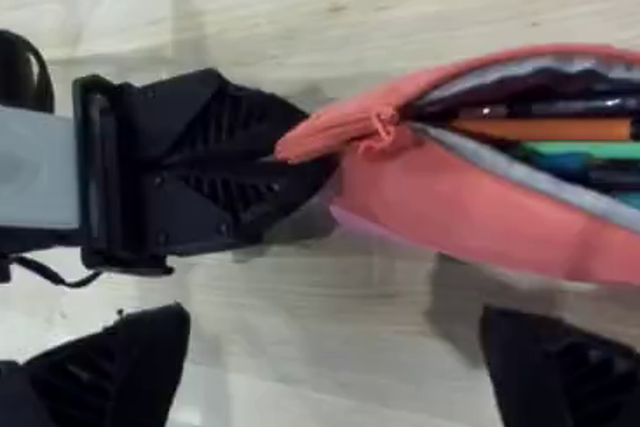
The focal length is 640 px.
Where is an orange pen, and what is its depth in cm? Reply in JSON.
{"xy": [531, 129], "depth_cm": 28.9}
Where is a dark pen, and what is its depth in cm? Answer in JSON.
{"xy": [585, 105], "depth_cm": 27.6}
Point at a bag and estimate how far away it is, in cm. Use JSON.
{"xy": [515, 216], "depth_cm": 26.3}
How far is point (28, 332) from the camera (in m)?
0.57
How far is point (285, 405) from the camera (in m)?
0.43
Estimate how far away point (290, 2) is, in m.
0.40
